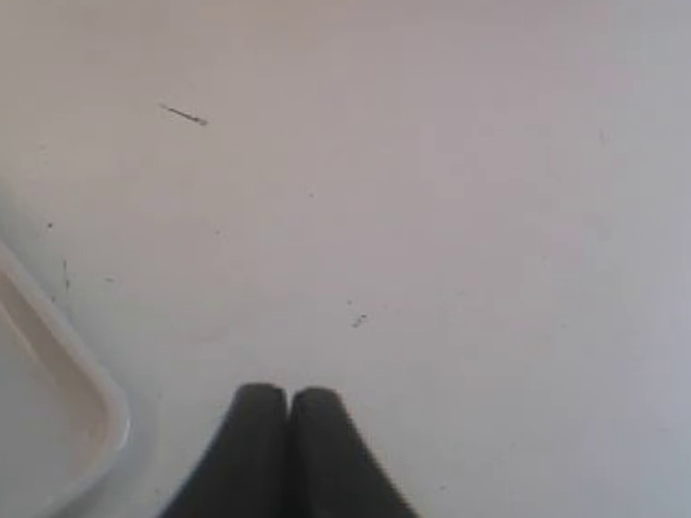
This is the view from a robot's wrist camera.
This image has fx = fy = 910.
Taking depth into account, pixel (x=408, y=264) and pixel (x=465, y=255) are 0.022 meters apart.
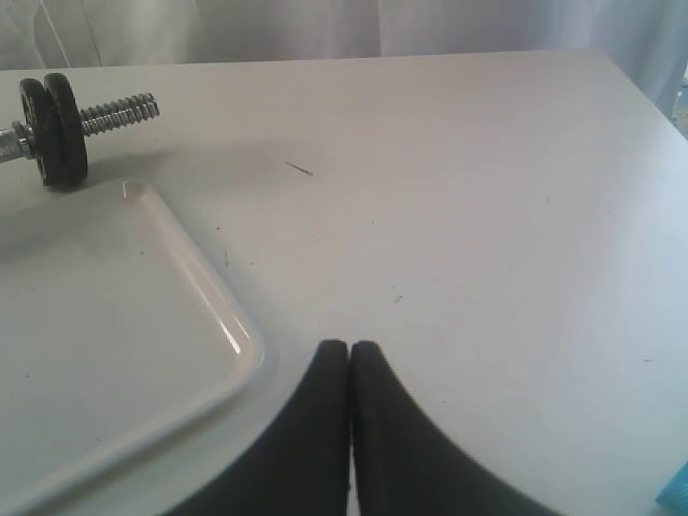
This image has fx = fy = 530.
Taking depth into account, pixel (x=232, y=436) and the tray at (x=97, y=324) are 0.127 meters apart.
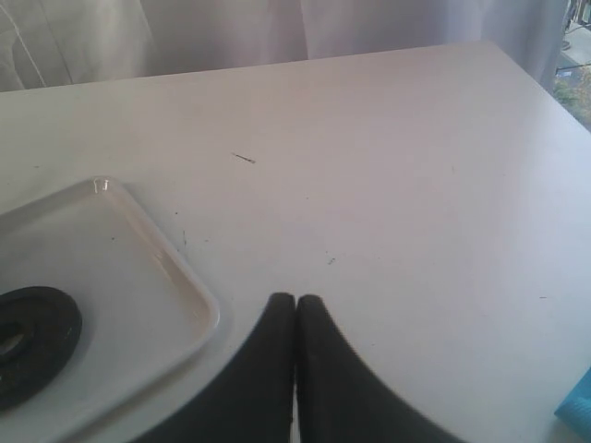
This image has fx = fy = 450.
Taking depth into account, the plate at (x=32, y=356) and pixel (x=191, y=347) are 0.098 meters apart.
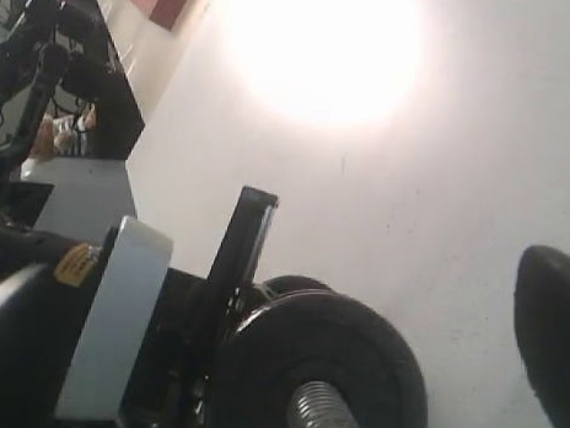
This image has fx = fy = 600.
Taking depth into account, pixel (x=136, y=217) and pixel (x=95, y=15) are 0.964 meters apart.
